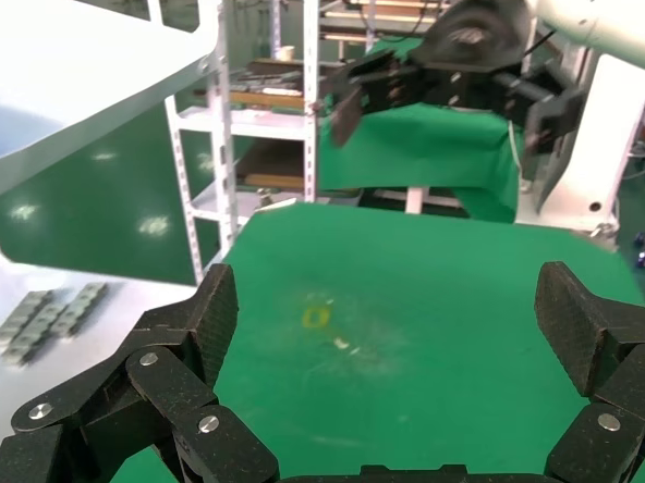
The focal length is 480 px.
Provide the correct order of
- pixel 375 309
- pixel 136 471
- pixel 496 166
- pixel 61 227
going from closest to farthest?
pixel 136 471, pixel 375 309, pixel 496 166, pixel 61 227

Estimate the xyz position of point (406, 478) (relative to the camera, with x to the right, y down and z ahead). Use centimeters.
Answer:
(1.3, 3.6, 7.0)

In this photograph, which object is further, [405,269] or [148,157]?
[148,157]

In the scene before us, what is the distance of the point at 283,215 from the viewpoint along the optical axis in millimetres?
772

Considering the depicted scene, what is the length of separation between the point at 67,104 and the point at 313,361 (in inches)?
13.90

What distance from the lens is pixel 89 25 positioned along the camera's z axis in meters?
0.601

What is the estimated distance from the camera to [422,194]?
158.3 cm

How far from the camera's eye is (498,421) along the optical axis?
470mm

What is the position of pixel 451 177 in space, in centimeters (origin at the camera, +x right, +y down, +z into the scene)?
(39.7, -19.5, 143.2)

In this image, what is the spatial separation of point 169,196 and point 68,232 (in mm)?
500

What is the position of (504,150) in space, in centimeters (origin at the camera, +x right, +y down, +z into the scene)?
(50.7, -25.3, 128.6)

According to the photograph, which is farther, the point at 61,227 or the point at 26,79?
the point at 61,227

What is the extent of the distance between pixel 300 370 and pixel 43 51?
456mm

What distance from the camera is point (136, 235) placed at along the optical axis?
7.335 feet

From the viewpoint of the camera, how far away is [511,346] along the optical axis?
550 millimetres

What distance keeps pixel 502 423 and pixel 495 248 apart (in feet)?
1.021

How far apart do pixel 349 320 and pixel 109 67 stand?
39.3 cm

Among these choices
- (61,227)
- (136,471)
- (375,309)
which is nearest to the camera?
(136,471)

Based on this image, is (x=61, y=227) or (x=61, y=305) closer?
(x=61, y=305)

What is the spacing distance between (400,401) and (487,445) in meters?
0.094

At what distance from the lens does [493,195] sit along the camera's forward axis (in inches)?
54.76

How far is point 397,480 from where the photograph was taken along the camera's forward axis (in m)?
0.070

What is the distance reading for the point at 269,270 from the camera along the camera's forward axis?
65.9 centimetres
